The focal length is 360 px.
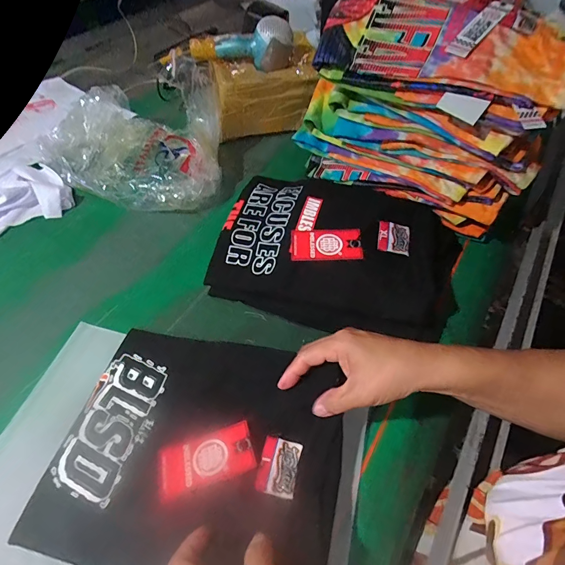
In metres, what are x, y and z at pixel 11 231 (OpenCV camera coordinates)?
(-0.435, -0.083, 0.579)

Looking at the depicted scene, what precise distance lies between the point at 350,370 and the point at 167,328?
0.256 m

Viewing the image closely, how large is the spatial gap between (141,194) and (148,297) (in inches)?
7.98

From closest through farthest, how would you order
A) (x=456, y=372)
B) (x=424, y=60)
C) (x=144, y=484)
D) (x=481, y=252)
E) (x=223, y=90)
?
(x=456, y=372), (x=144, y=484), (x=424, y=60), (x=481, y=252), (x=223, y=90)

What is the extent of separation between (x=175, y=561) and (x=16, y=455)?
8.85 inches

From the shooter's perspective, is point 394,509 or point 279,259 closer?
point 394,509

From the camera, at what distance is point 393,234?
46.7cm

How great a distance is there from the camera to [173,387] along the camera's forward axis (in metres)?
0.407

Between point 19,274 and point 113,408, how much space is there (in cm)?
31.4

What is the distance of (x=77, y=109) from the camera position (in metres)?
0.686

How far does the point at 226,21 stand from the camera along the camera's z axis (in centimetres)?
122.3

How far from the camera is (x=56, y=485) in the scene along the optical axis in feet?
1.135

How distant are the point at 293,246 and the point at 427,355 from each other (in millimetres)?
220

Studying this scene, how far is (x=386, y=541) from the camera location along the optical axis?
1.127ft

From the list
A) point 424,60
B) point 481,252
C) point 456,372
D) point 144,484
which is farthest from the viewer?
point 481,252

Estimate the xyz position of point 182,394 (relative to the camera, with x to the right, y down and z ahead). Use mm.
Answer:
(-111, 124, 400)

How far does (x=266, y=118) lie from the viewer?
70.6 centimetres

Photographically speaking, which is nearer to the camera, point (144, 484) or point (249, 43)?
point (144, 484)

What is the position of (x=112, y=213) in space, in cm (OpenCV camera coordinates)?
(-28.1, -11.4, 59.4)

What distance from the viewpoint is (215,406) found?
1.269ft

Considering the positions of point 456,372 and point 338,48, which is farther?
point 338,48

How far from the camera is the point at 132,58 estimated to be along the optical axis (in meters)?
1.004

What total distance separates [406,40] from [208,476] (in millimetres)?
529
